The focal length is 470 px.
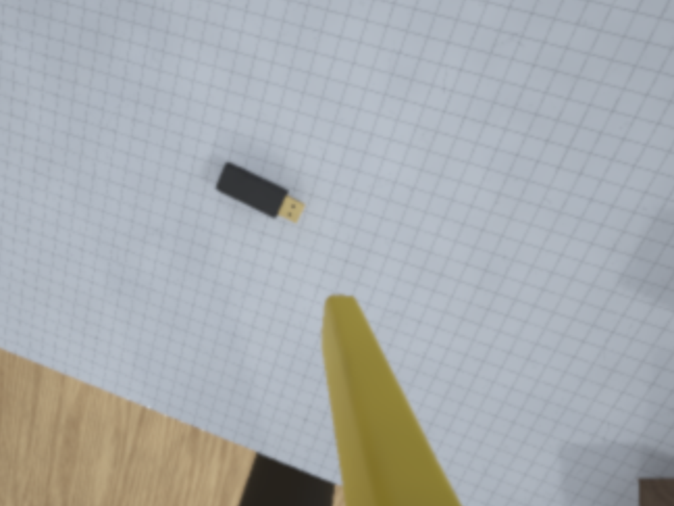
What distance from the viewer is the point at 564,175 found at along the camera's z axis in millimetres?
260

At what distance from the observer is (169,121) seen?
262mm

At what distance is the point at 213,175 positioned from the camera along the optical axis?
270 mm

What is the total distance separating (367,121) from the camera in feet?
0.841

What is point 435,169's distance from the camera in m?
0.262

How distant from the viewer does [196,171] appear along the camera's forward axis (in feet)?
0.885

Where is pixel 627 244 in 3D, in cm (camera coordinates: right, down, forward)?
(14.2, -0.5, 26.9)

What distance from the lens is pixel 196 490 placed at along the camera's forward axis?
112.1 cm

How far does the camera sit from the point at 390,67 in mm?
248

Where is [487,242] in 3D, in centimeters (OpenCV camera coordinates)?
(7.7, -0.6, 27.3)
